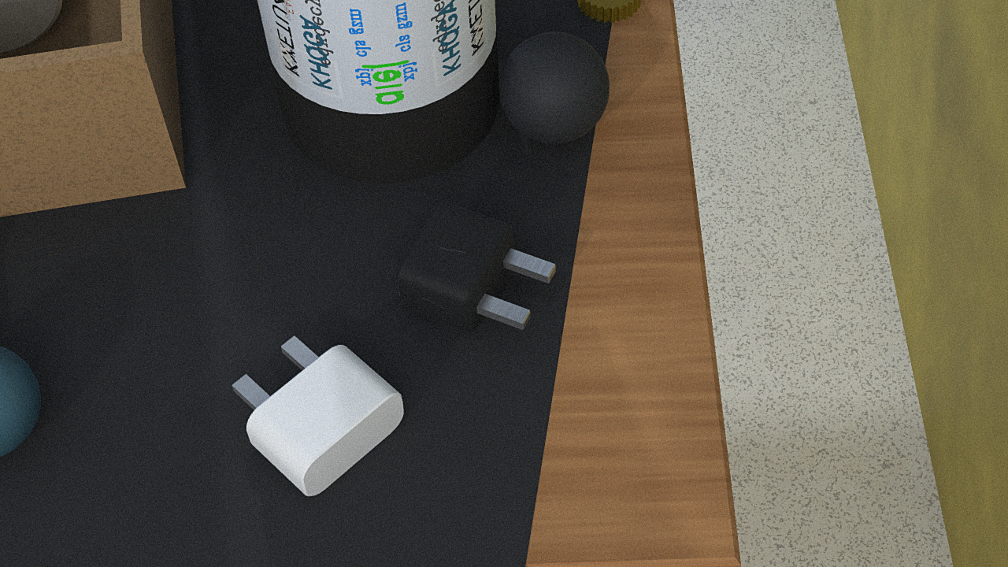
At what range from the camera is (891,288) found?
138.8 cm

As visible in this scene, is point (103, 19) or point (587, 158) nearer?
point (587, 158)

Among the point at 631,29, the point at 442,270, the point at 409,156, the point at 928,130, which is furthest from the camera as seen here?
the point at 928,130

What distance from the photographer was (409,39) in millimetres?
529

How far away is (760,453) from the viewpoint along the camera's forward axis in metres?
1.29

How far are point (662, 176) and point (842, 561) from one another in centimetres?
73.0

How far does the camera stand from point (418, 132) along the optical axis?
0.57 meters

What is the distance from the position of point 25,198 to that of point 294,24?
13.3 centimetres

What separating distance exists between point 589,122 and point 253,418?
17.3 cm

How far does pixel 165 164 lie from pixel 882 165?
974mm

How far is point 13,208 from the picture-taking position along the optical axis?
0.58 metres

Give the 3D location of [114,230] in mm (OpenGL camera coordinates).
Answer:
(-149, 20, -580)

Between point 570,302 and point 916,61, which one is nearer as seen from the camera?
point 570,302

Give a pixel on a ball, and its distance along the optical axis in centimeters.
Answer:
[554,87], 56.5 centimeters

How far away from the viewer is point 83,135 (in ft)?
1.83

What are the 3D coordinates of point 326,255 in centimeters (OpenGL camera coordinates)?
(-6.7, 1.0, -57.0)

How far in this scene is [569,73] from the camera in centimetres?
56.6

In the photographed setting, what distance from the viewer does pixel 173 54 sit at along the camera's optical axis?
0.62 m
